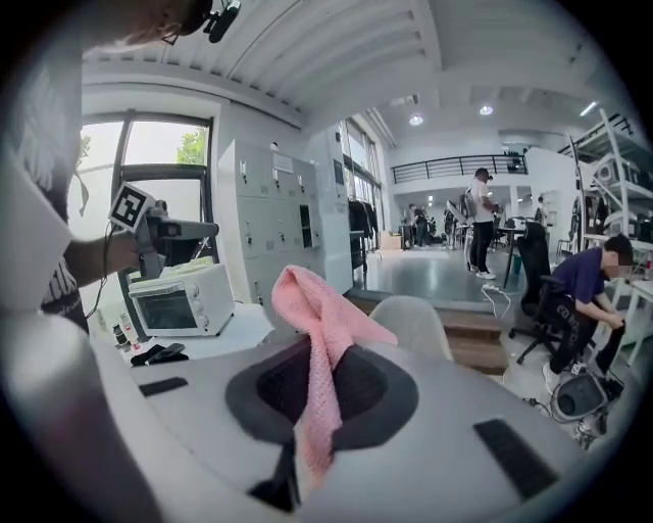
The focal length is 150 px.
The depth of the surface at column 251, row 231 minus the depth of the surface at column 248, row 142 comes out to -27.9 centimeters.
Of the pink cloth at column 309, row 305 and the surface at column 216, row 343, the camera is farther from the surface at column 216, row 343.
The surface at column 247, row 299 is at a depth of 107.7 centimeters.
